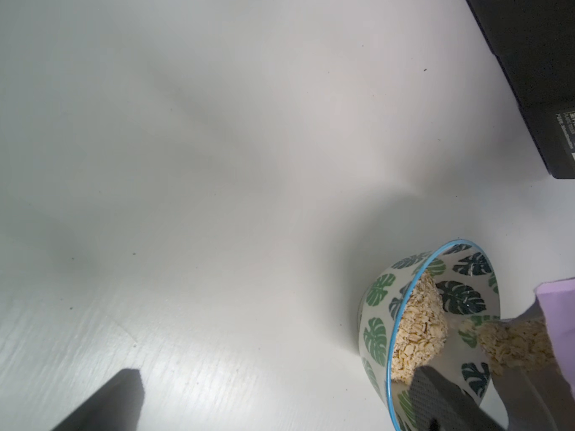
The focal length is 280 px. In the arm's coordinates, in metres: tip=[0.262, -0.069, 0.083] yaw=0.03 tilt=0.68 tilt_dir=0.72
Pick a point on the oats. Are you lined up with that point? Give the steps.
Oats: at (420, 329)
Spot straight below the gripper: (208, 310)
Error right in the picture ≈ 0.155 m
Error up in the picture ≈ -0.036 m
Picture right, in the arm's axes = (cos(yaw), sin(yaw)) = (cos(0.03), sin(0.03)) = (1.000, 0.030)
Picture up, in the arm's axes = (-sin(yaw), cos(yaw)) = (-0.030, 1.000)
Move = error right × picture right + error up × picture up = 0.155 × (1.000, 0.030) + (-0.036) × (-0.030, 1.000) = (0.156, -0.031) m
Goal = tip + move = (0.262, -0.069) + (0.156, -0.031) = (0.418, -0.100) m
Distance to move = √(0.156² + (-0.031)²) = 0.159 m
Lined up (within 0.02 m)? 0.159 ≥ 0.02, so no
